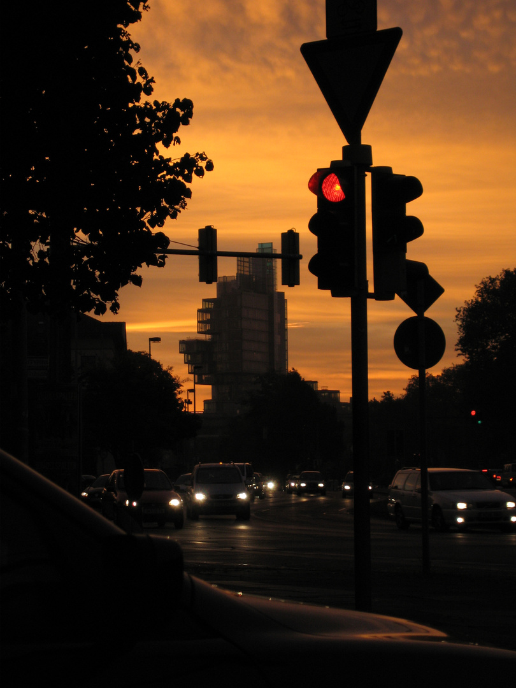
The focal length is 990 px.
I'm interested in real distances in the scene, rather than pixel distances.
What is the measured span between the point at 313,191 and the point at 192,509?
25734 millimetres

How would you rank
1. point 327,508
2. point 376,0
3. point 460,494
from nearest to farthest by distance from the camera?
point 376,0 < point 460,494 < point 327,508

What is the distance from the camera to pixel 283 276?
2136 centimetres

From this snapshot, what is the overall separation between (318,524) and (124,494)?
6.09 m

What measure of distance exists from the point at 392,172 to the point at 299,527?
63.7 feet

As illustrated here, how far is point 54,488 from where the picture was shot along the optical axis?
2.09 m

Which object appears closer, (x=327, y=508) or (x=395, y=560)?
(x=395, y=560)

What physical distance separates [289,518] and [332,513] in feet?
15.3

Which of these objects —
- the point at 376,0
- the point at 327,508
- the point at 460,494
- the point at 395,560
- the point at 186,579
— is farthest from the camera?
the point at 327,508

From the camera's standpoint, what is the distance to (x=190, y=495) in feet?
106

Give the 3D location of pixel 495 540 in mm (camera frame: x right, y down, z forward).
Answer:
(4736, 3912, 19797)

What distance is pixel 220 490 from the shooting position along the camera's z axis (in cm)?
3148

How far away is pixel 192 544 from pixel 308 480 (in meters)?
54.7

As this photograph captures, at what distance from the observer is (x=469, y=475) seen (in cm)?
2386

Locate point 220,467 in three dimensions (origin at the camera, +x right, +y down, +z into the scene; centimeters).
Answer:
(-123, 407, 3288)

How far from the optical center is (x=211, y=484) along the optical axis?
31.9 metres

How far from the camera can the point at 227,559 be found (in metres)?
15.4

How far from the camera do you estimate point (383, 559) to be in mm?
15359

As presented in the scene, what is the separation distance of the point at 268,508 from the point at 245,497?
34.8 feet

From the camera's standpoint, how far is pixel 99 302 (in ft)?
37.7

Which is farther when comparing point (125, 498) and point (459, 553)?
point (125, 498)

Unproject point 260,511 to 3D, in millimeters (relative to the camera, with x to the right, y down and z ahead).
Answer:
(112, 6516, 38750)

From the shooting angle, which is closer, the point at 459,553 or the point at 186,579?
the point at 186,579
